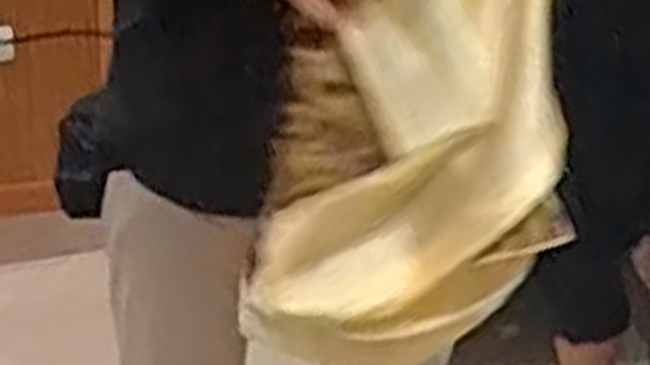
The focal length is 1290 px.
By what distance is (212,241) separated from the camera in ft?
4.35

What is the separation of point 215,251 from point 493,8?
46.6cm

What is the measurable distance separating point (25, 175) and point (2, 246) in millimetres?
164

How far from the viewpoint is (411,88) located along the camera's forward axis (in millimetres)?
1007

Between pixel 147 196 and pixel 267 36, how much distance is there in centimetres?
20.6

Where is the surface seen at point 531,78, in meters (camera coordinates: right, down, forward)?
(0.153, -0.078, 0.970)

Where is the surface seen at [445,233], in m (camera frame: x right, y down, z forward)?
(0.092, 0.039, 0.999)

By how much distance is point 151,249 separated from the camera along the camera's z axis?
1.33 metres

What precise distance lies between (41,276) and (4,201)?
16.1 cm

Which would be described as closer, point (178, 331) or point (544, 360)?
point (178, 331)

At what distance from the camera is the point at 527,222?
0.98 m

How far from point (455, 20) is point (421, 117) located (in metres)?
0.08

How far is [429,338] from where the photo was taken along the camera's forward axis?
107.7cm

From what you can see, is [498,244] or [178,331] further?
[178,331]

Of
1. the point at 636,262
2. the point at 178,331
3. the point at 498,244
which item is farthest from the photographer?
the point at 636,262

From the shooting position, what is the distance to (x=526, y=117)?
0.97m

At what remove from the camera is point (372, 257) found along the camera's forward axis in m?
1.01

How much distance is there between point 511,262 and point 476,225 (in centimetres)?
4.7

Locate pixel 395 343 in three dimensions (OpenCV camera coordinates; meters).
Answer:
(0.057, 0.132, 1.077)

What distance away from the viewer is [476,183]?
100.1 centimetres

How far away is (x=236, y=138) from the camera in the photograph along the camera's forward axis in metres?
1.42

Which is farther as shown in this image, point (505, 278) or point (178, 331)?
point (178, 331)

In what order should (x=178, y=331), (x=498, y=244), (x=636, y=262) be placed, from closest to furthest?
(x=498, y=244) → (x=178, y=331) → (x=636, y=262)
